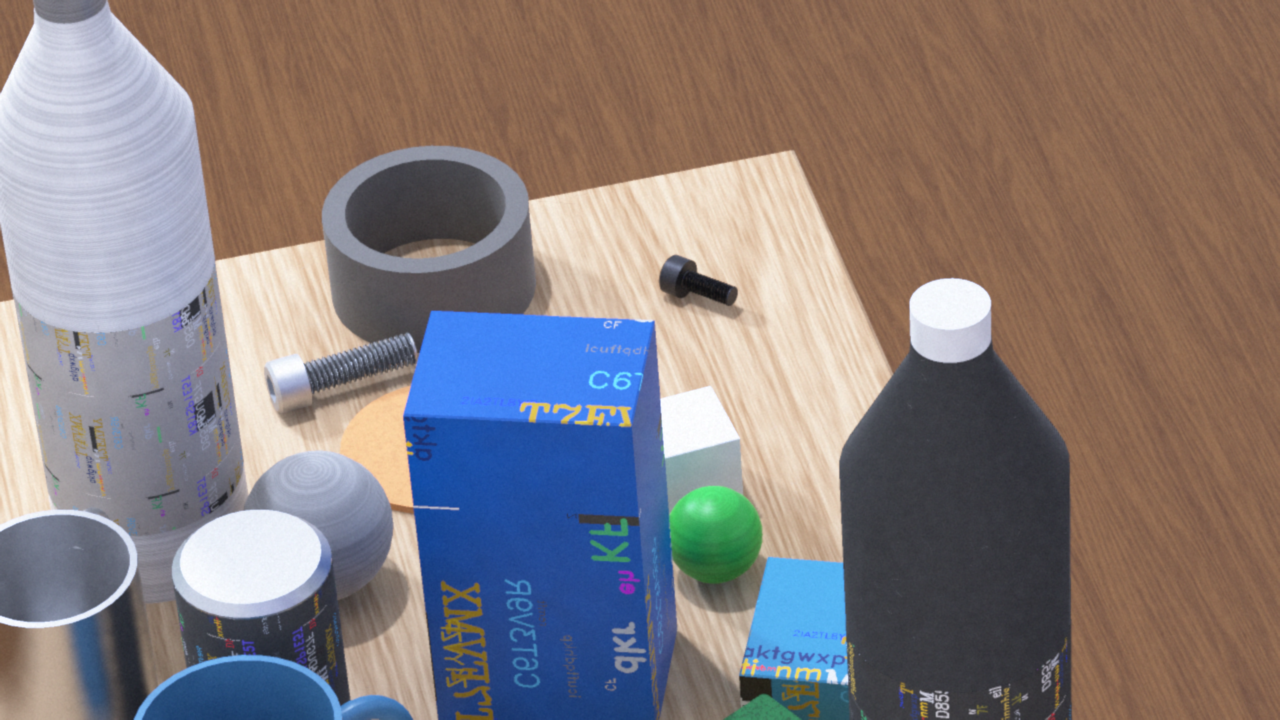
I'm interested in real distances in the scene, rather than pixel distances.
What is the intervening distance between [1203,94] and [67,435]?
1.597 m

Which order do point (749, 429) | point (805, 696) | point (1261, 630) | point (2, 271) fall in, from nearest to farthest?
point (805, 696) < point (749, 429) < point (1261, 630) < point (2, 271)

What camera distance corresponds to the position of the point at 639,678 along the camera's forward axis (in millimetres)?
2120

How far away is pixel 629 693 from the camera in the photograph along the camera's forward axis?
2.126 m

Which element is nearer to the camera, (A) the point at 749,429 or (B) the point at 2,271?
(A) the point at 749,429

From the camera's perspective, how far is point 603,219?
2422 millimetres

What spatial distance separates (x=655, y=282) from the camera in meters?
2.382

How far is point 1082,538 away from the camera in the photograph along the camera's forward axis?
325.2 cm

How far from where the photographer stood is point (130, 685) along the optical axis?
2090mm

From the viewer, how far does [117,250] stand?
2102 millimetres

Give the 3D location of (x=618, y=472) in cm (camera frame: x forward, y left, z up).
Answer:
(204.7, 0.9, -4.6)

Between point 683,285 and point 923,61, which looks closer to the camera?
point 683,285

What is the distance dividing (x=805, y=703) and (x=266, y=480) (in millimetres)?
260

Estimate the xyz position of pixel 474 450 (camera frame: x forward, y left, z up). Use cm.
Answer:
(205.1, 6.8, -3.7)

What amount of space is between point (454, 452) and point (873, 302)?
4.663ft

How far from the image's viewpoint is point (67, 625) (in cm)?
205.0

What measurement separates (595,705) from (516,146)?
151.3 centimetres

